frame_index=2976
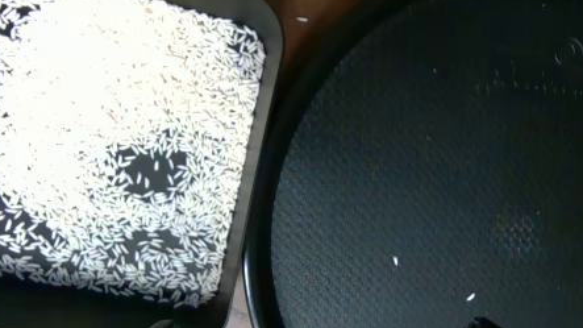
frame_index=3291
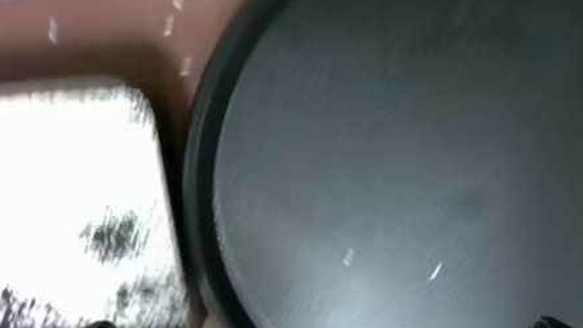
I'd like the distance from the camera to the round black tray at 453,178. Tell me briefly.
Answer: 26.3 cm from the camera.
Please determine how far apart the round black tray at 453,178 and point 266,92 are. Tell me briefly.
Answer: Estimated: 12.8 cm.
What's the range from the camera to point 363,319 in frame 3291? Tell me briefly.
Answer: Somewhere near 28.7 cm.
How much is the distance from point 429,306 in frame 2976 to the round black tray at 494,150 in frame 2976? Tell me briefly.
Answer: Straight line: 10.9 cm.
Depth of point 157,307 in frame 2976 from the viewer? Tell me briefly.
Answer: About 25.6 cm from the camera.
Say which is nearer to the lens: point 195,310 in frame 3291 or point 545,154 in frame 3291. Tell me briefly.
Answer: Point 545,154 in frame 3291 is in front.
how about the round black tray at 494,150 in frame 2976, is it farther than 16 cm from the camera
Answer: yes
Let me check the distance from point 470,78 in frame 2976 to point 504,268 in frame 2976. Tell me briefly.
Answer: It's about 12.6 cm.
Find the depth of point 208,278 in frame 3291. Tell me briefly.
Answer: Close to 28.0 cm.
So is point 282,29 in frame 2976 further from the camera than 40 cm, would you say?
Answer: no
